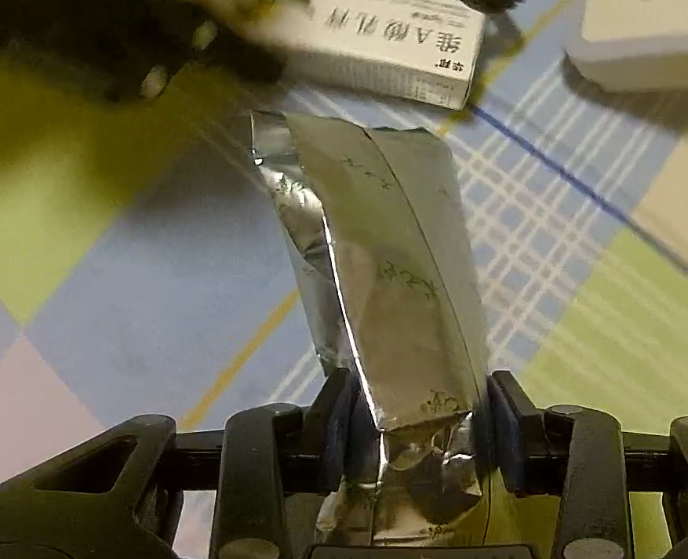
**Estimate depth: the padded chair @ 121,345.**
The camera can't see the padded chair from here.

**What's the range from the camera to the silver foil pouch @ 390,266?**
118 millimeters

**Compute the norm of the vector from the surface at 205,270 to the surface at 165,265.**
14 millimeters

